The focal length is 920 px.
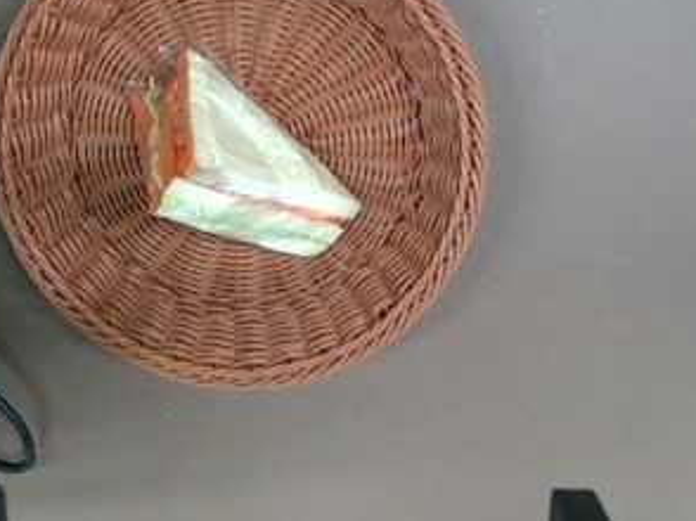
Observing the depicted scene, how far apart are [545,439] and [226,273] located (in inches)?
9.95

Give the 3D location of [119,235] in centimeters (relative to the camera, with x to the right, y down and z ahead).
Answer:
(-14.6, -1.7, 59.0)

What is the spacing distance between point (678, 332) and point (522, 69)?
0.698 feet

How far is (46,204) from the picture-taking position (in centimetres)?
56.1

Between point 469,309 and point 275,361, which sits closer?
point 275,361

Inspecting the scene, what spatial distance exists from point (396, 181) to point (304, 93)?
0.081 m

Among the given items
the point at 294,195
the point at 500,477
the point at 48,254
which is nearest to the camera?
the point at 294,195

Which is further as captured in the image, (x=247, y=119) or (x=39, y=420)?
(x=39, y=420)

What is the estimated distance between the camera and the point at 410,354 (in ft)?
2.073

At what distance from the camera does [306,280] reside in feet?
1.972

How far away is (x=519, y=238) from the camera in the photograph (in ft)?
1.997

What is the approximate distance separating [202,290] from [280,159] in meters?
0.127

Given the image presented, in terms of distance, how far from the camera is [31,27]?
1.674 feet

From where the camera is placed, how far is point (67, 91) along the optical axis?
0.559m

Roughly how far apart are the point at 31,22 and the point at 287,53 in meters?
0.148

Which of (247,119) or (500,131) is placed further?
(500,131)

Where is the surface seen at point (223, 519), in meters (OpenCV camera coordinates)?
(-0.089, 0.184, 0.668)

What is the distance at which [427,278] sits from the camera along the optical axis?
55.8cm

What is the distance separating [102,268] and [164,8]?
167mm

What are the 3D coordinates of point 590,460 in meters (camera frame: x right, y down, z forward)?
(0.172, 0.141, 0.657)

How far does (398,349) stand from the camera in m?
0.631

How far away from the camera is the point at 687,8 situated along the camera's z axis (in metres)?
0.565

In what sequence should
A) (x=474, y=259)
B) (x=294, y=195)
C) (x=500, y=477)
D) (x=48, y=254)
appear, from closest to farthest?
(x=294, y=195), (x=48, y=254), (x=474, y=259), (x=500, y=477)
